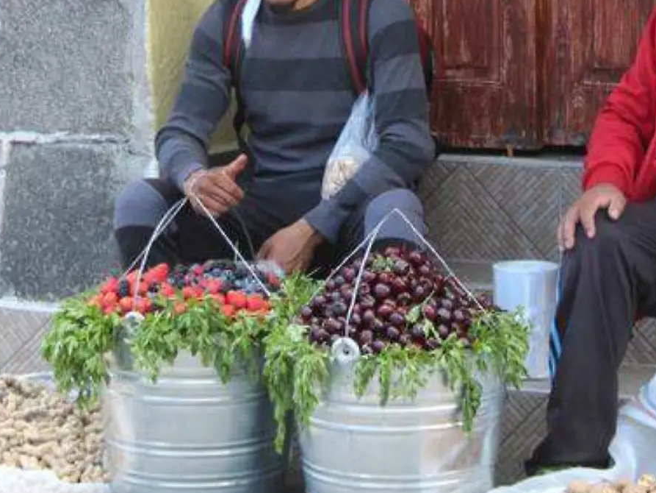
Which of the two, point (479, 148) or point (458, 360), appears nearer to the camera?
point (458, 360)

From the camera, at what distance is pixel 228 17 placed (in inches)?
232

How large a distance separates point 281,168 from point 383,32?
50cm

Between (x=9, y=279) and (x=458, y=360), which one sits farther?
(x=9, y=279)

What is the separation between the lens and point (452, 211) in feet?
20.2

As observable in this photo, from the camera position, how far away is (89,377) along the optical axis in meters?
5.16

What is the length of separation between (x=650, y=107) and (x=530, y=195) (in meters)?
0.70

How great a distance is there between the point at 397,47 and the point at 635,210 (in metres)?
0.85

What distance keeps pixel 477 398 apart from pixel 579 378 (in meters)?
0.32

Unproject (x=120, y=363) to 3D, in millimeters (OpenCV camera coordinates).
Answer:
(-499, 282, 5095)

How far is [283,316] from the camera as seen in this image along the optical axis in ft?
16.5

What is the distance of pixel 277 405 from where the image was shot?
489 cm

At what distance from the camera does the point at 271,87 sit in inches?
230

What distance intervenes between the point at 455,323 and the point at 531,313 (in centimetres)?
76

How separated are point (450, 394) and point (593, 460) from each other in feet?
1.51

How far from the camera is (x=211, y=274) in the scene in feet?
17.2

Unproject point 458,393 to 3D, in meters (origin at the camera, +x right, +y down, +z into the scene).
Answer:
(0.30, 0.33, 4.78)

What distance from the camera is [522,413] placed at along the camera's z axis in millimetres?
5414

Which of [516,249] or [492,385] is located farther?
[516,249]

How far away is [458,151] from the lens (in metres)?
6.34

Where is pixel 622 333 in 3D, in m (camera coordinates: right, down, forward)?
(0.70, 0.21, 5.02)
